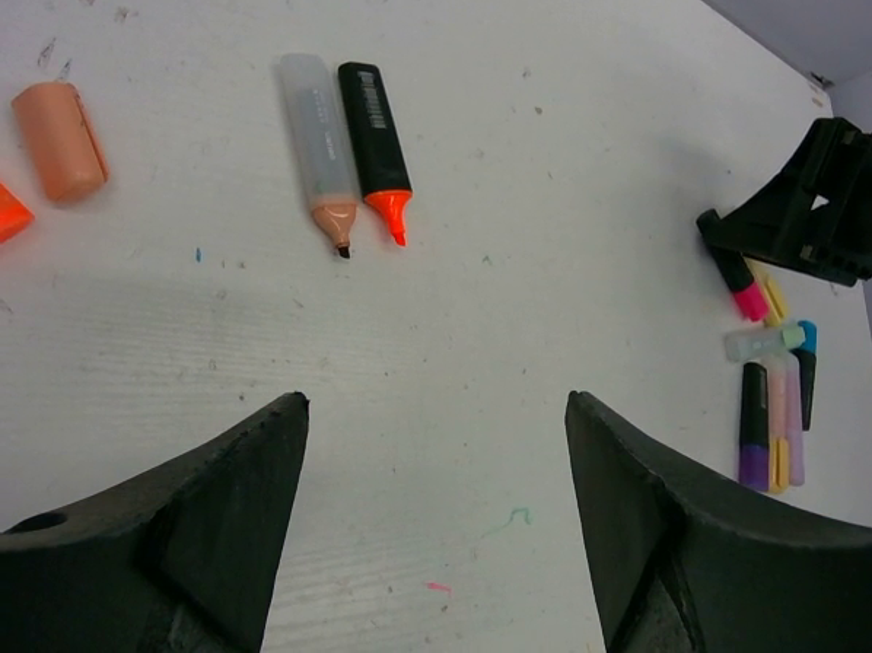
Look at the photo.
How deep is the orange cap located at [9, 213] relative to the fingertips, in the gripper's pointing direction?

3.0 in.

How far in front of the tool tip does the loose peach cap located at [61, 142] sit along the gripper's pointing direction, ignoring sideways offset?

Around 4.0 in forward.

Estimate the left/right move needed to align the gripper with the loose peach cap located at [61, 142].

5.6 in left to line up with the loose peach cap located at [61, 142].

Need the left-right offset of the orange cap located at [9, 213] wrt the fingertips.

Close to 6.1 in left.

